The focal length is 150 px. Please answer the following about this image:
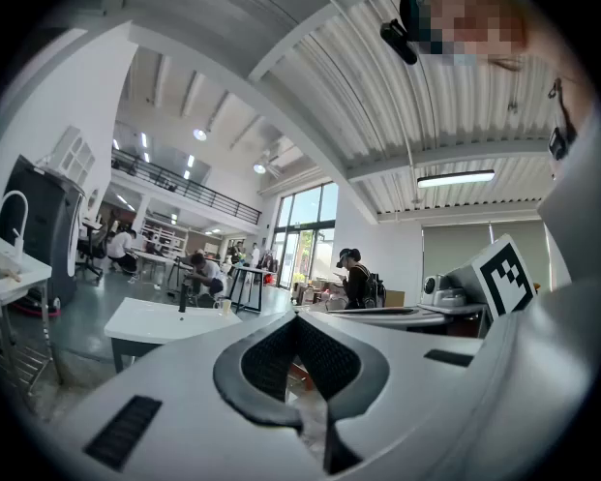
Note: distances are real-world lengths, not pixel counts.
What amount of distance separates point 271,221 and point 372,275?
622.9cm

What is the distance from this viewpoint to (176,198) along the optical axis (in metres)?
4.67

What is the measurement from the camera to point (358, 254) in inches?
58.21

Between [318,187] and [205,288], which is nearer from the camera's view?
[205,288]

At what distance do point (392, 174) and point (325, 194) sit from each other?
3.60 m

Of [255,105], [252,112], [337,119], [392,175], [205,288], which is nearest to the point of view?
[255,105]

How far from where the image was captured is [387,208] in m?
3.27

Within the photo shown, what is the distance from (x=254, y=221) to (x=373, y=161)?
6.67 meters

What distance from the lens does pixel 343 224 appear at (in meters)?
4.36

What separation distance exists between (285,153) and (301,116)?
430.0cm

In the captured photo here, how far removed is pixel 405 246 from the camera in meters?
3.07

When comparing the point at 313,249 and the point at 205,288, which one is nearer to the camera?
the point at 205,288

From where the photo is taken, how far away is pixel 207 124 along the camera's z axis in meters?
4.69

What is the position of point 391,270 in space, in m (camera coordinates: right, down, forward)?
(2.180, 0.726, 3.160)

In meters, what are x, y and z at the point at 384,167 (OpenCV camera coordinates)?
(1.226, -1.047, 1.821)

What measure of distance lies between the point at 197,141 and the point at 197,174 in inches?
72.91

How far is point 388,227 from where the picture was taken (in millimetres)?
3435

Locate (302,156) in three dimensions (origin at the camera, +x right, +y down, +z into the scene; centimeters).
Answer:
(8.9, -339.2, 537.3)

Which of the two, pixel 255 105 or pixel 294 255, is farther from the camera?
pixel 294 255

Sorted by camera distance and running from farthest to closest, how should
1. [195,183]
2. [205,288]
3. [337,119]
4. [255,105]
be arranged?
[195,183]
[205,288]
[337,119]
[255,105]

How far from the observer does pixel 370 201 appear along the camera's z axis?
122.53 inches

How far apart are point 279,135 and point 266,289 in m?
6.05

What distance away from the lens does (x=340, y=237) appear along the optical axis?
14.127 feet
